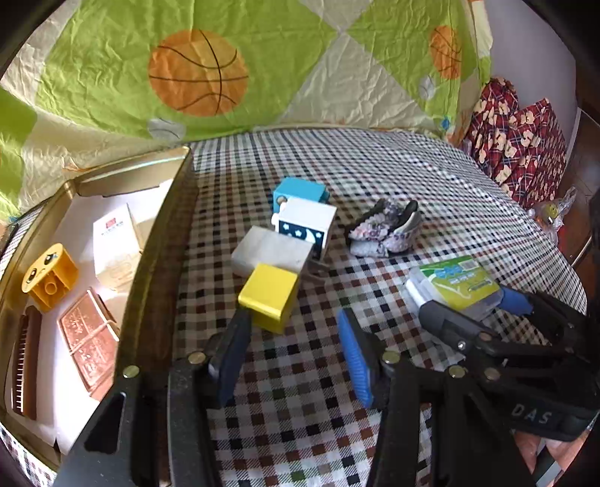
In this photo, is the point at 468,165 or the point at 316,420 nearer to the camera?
the point at 316,420

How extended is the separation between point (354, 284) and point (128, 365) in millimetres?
147

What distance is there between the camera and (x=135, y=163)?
0.662 ft

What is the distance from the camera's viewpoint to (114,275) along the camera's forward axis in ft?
0.411

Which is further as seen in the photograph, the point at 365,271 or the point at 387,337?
the point at 365,271

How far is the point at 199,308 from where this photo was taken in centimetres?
14.0

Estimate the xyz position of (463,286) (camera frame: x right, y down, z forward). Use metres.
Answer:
(0.113, 0.020, 0.121)

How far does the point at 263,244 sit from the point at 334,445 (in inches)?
5.12

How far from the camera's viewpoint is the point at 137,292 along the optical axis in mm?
91

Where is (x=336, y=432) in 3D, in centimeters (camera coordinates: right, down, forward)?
(2.3, 9.3, 9.2)

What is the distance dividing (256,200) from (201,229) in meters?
0.063

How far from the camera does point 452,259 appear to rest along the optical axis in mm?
143

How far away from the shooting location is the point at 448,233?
20.8 cm

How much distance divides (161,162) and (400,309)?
0.877 feet

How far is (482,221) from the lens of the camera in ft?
0.763

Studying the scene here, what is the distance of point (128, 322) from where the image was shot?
0.259ft

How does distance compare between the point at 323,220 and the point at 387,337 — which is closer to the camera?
the point at 387,337
